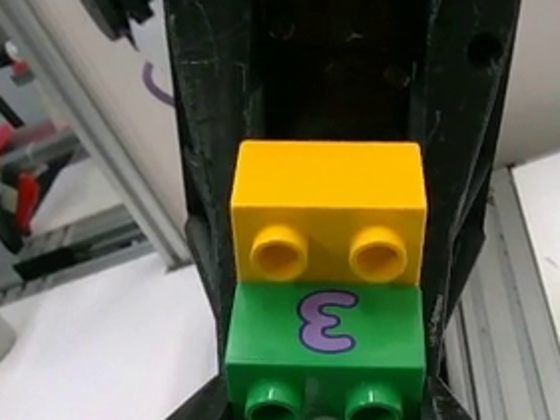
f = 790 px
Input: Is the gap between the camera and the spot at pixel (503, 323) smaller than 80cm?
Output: yes
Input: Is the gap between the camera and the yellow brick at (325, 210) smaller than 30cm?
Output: yes
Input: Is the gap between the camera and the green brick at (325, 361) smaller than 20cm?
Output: yes
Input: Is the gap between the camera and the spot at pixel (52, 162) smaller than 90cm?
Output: no
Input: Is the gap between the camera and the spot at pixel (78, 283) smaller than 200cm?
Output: yes
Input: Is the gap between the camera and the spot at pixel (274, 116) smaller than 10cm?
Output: no
